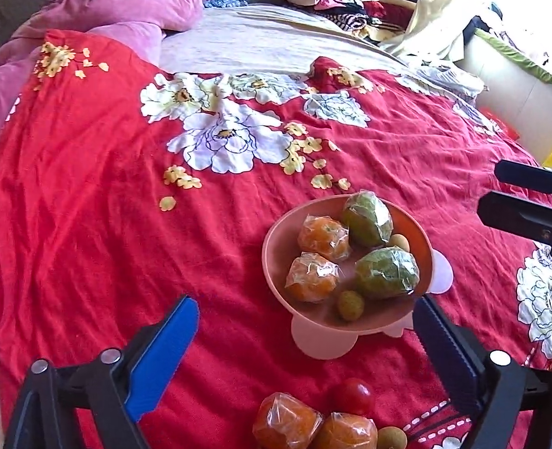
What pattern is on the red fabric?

Large pale flowers with yellow accents

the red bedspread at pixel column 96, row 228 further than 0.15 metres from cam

Yes

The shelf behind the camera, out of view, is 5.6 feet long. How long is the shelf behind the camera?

The shelf behind the camera is 5.6 feet long.

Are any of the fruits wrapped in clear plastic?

Yes, several are.

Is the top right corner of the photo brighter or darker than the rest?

It is brighter, with the light there looking washed out.

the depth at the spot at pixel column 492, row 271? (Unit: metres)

0.226 metres

